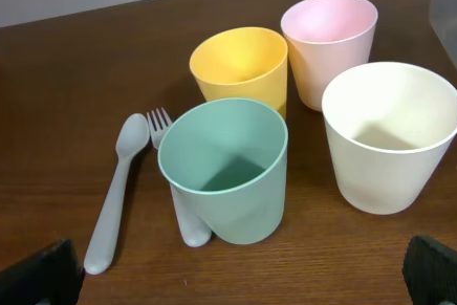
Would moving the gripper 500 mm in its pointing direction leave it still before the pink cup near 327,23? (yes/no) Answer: No
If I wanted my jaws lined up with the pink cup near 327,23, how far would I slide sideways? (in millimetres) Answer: Right by 74 mm
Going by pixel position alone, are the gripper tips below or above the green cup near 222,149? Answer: Below
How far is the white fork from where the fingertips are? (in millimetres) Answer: ~165 mm
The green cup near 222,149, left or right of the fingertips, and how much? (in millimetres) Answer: Left by 17 mm
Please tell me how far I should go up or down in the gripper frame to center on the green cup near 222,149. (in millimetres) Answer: Down by 48 mm
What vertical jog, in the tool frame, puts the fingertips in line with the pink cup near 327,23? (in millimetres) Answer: Up by 27 mm
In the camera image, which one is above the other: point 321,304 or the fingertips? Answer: The fingertips
